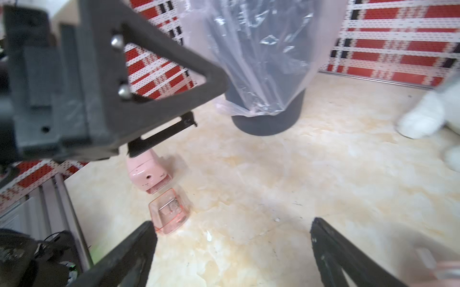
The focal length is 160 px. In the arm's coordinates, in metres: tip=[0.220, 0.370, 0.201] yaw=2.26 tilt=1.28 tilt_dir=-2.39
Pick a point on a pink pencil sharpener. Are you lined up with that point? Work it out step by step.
Pink pencil sharpener: pixel (148, 171)
Going straight down, the gripper lands at: (260, 285)
Gap right in the picture ≈ -0.185 m
Gap up in the picture ≈ 0.148 m
Picture right, in the arm's axes = (cos(yaw), sin(yaw)) = (cos(2.26), sin(2.26)) = (-0.636, 0.772)
Picture up, in the arm's axes = (-sin(yaw), cos(yaw)) = (-0.772, -0.636)
Move = gap right × picture right + gap up × picture up = -0.185 × (-0.636, 0.772) + 0.148 × (-0.772, -0.636) = (0.003, -0.237) m
Goal = tip + move = (0.220, 0.370) + (0.003, -0.237) = (0.223, 0.133) m
Length of the move = √(0.003² + (-0.237)²) = 0.237 m
Lined up (within 0.02 m)? 0.237 ≥ 0.02, so no
